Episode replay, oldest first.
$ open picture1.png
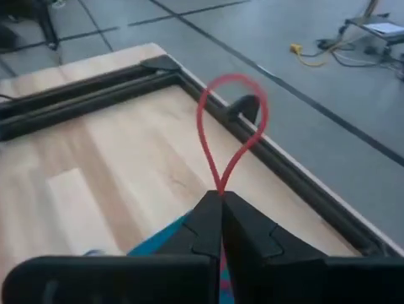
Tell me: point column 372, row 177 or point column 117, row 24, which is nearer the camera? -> point column 372, row 177
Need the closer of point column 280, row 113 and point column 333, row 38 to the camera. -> point column 280, row 113
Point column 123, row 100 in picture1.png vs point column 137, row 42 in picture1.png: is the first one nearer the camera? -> yep
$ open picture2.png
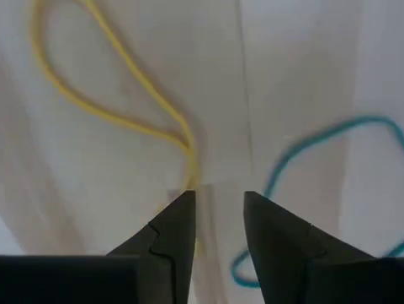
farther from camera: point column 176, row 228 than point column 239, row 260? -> nope
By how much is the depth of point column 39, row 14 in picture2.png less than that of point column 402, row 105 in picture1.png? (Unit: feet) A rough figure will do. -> 6ft
